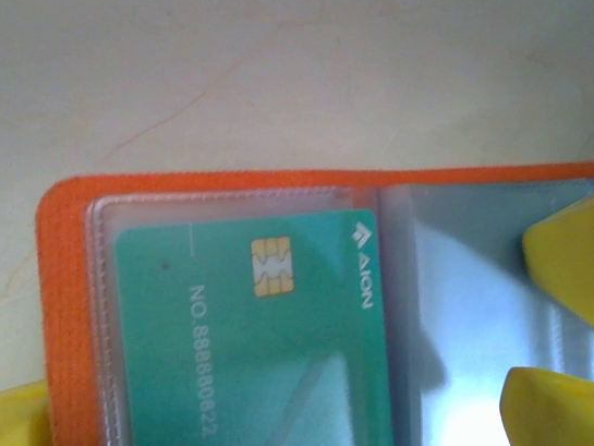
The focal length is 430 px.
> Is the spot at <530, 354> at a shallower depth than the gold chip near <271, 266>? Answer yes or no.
No.
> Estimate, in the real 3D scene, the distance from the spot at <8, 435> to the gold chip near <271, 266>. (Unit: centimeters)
approx 5.0 cm
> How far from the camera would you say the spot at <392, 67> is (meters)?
It's about 0.112 m away.
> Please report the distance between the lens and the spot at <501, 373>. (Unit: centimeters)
10.6 cm from the camera.
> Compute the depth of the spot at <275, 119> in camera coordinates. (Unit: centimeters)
The camera is 10.6 cm from the spot at <275, 119>.
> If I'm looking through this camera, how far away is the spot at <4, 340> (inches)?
Roughly 3.7 in.
